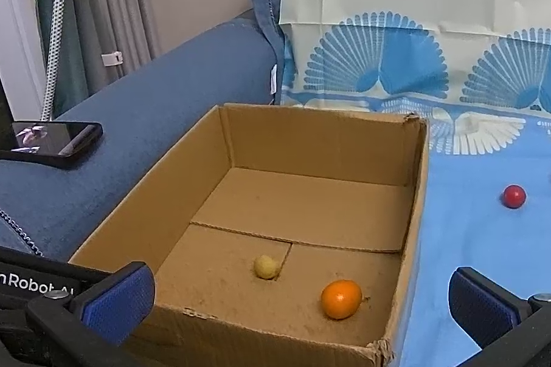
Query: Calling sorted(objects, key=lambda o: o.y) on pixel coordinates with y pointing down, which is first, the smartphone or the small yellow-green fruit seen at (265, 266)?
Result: the smartphone
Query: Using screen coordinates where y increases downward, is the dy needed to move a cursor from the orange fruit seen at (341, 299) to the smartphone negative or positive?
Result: negative
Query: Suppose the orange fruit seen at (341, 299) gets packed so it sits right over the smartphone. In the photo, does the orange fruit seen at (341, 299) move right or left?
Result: left
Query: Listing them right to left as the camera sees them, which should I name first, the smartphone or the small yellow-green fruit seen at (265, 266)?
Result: the small yellow-green fruit
